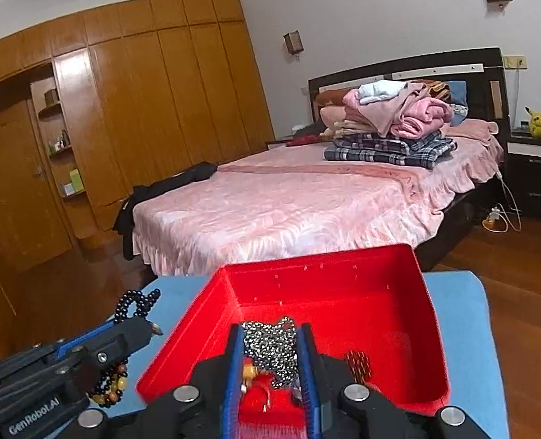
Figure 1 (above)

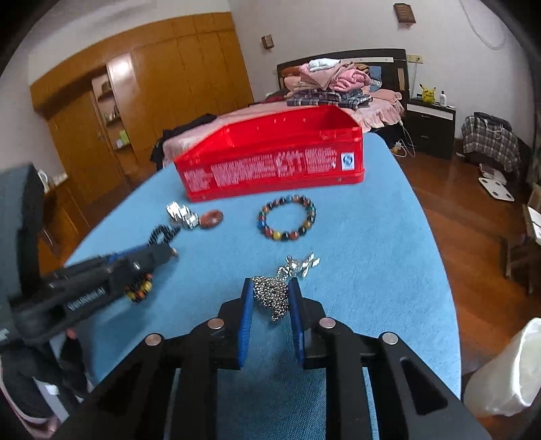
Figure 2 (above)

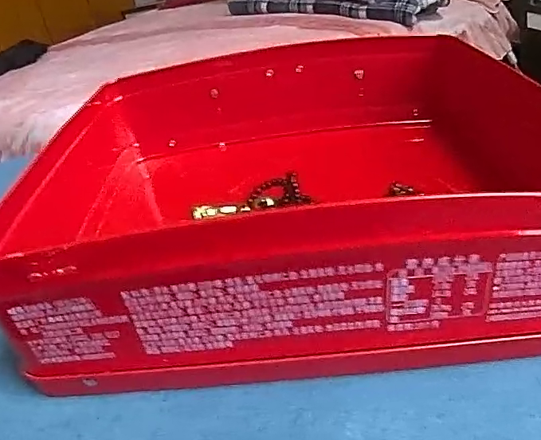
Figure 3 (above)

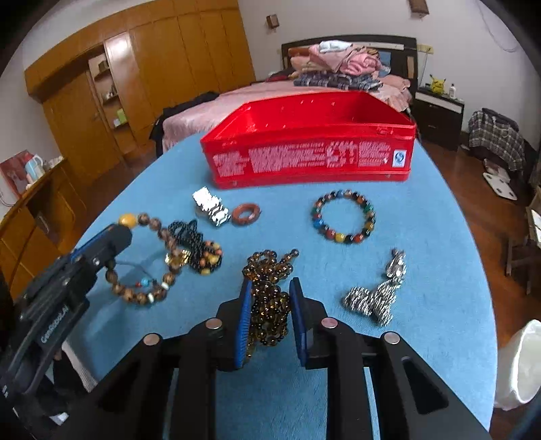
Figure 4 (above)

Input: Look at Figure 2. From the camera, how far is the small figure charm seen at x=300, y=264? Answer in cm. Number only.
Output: 15
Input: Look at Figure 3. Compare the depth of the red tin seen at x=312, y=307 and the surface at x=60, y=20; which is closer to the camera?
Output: red tin seen at x=312, y=307
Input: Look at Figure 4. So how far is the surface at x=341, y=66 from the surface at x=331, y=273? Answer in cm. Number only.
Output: 137
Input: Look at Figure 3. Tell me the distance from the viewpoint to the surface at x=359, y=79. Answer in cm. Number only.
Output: 33
